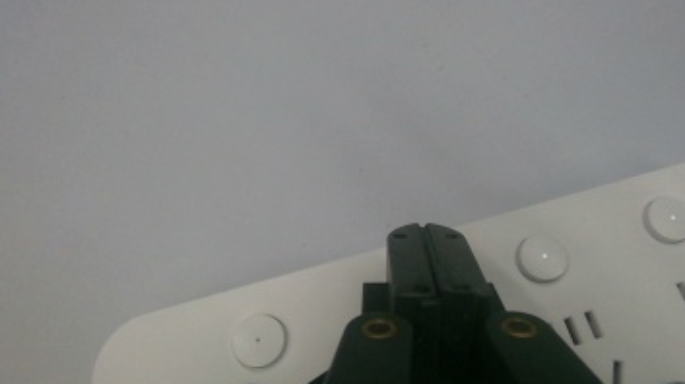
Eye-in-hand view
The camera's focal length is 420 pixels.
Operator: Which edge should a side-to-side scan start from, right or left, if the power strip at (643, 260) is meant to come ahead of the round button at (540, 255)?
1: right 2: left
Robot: 1
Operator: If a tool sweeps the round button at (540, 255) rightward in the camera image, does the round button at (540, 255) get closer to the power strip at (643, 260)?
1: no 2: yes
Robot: 2
